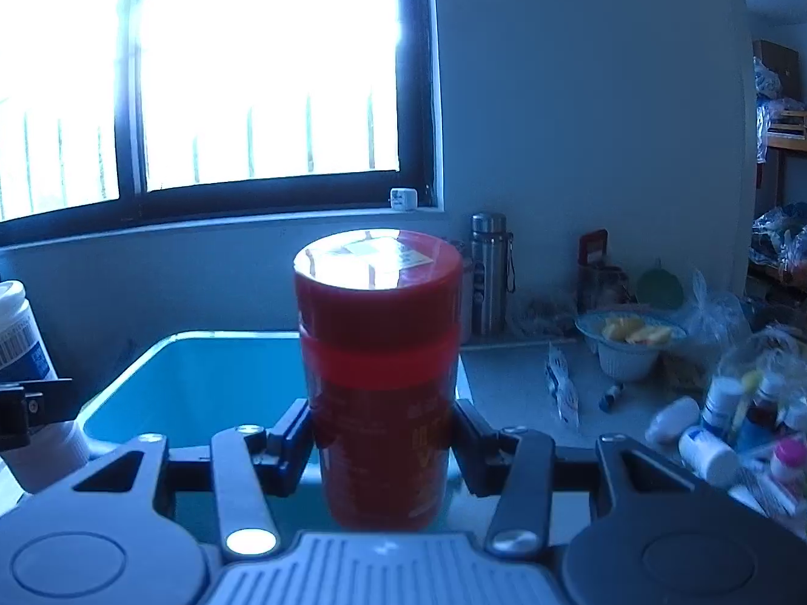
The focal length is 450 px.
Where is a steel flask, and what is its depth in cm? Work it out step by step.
Location: (490, 272)
Edges: (492, 213), (493, 336)
Size in pixels = sqrt((493 - 492)^2 + (336 - 213)^2) = 123 px
Real size ≈ 23.6 cm
Depth = focal length * real size / size in pixels = 450 * 23.6 / 123 = 86.3 cm
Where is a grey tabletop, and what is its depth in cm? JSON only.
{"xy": [511, 381], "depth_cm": 68.7}
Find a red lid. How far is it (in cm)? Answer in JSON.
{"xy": [379, 315], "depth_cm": 8.9}
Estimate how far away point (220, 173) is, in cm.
99.7
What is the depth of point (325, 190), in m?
0.976
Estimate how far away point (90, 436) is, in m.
0.293
